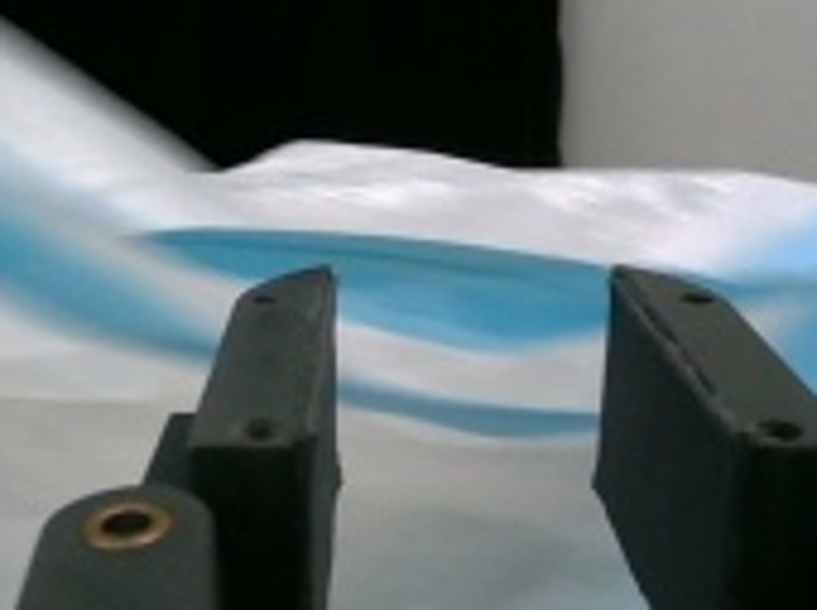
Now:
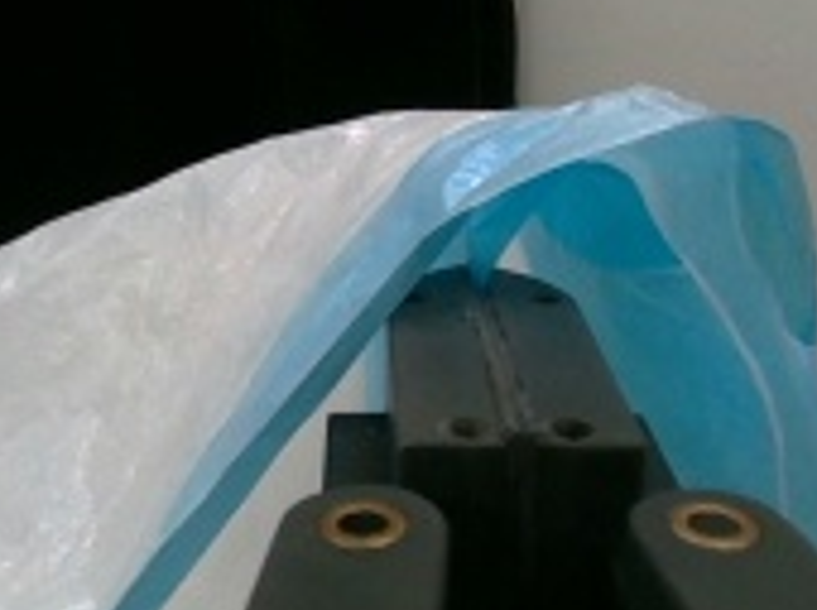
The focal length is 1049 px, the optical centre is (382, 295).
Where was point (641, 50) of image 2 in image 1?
[685, 102]
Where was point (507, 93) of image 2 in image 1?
[551, 137]
